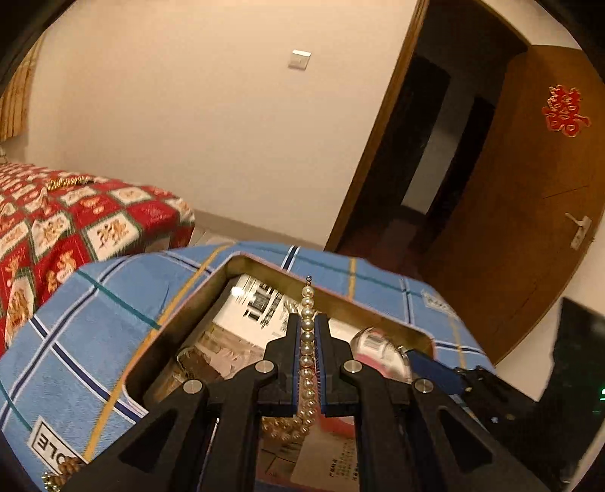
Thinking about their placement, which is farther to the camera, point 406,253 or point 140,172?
point 406,253

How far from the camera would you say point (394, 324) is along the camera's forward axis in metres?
0.19

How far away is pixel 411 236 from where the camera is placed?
2.38 meters

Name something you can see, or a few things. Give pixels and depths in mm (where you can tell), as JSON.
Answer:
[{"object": "pearl strand", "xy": [307, 342]}, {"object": "tin", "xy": [261, 265], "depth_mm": 194}]

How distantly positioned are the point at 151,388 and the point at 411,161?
2.94 meters

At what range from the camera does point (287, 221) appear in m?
1.29

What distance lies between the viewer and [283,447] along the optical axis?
0.12 m

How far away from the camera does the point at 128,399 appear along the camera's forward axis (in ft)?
0.26

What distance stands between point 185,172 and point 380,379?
1366 millimetres

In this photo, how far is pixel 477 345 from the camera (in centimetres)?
24.2

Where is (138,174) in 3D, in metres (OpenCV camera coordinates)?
(-1.037, -0.541, 1.102)

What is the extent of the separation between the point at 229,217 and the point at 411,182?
2285 millimetres

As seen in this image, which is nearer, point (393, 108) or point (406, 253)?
point (393, 108)

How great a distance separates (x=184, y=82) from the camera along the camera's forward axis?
0.81 metres

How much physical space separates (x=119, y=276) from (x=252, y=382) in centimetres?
18.6

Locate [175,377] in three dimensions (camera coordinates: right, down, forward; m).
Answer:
(-0.092, 0.082, 0.131)

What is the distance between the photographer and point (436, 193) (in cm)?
259.2

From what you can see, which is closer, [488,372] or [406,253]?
[488,372]
